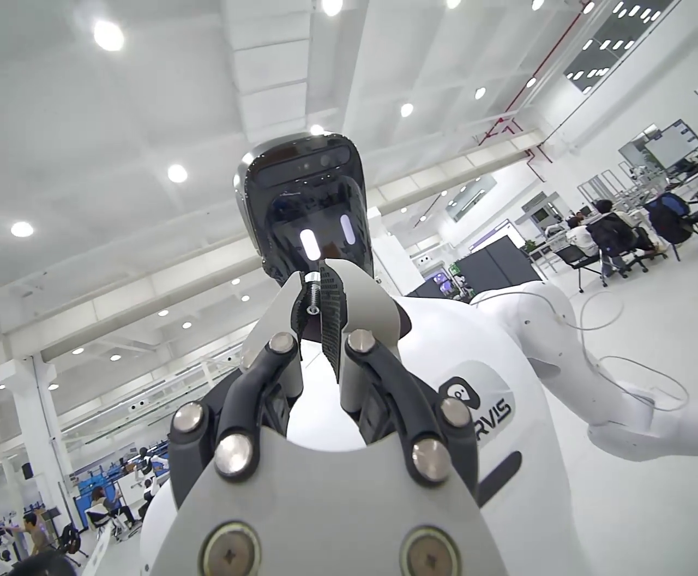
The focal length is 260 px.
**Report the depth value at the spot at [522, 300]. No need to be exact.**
0.33 m

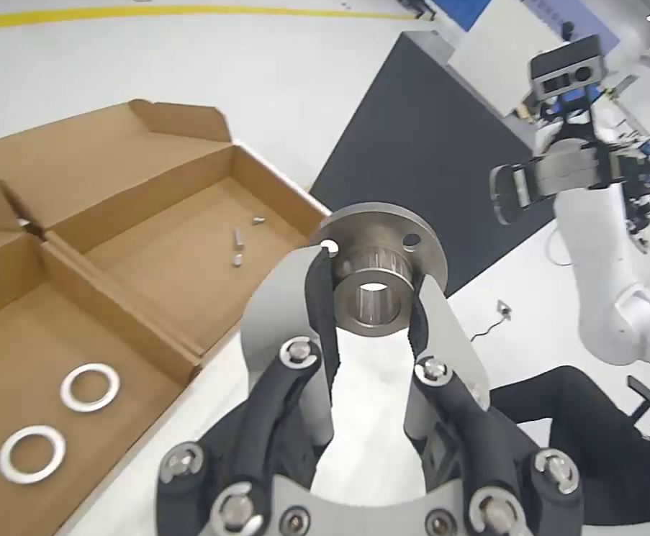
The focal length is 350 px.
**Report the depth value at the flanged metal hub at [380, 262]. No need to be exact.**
0.13 m

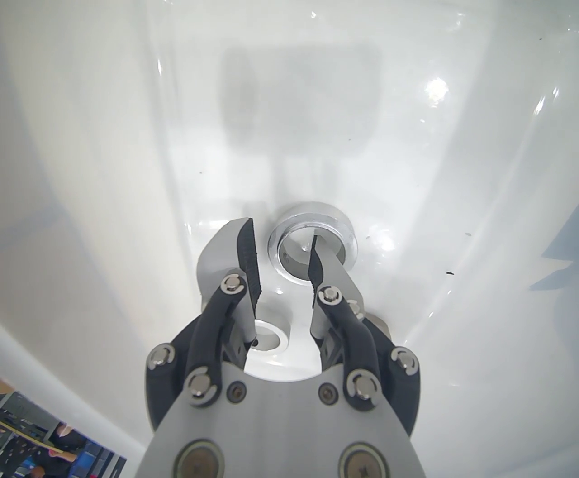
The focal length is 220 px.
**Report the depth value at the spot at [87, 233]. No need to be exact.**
0.16 m

